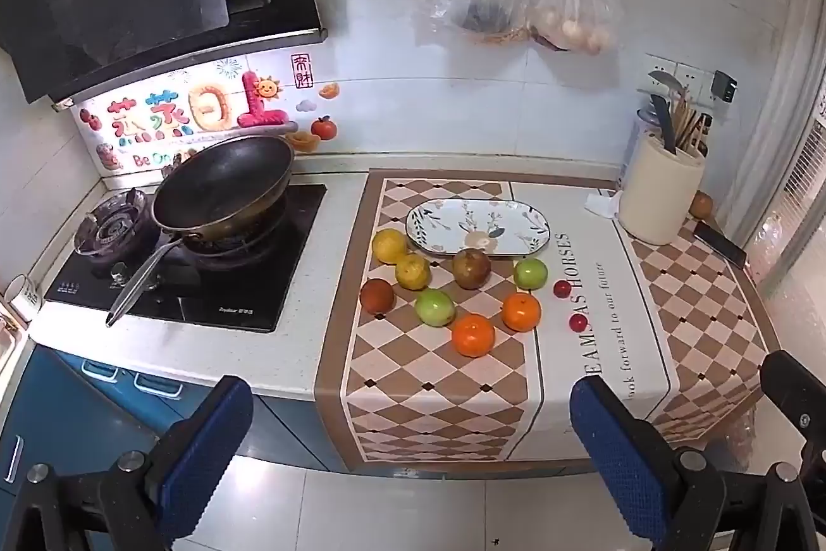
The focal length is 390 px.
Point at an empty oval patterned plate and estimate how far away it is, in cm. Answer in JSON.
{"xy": [477, 228], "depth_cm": 76.2}
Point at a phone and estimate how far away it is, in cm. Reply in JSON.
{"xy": [719, 243], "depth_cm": 71.0}
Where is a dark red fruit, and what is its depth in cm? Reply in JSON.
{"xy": [376, 295], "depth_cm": 61.7}
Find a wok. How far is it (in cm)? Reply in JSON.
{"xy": [223, 190], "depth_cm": 78.0}
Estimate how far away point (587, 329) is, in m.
0.594
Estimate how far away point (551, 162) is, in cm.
87.6
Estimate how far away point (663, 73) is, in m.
0.584
